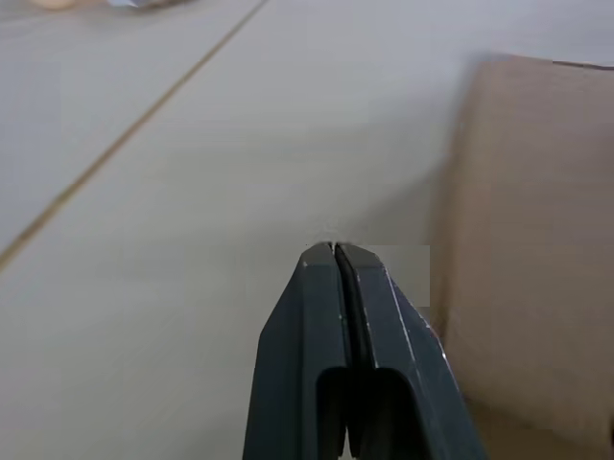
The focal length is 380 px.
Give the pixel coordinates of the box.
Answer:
[528,240]

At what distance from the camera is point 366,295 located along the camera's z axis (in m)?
0.07

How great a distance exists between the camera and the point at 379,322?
0.06 meters

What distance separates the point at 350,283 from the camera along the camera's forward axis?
0.236 feet

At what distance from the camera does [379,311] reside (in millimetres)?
65

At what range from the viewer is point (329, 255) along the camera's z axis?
0.266ft

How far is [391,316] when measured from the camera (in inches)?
2.55

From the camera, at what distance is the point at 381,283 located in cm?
7.1

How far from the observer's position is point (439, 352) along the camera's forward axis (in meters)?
0.06
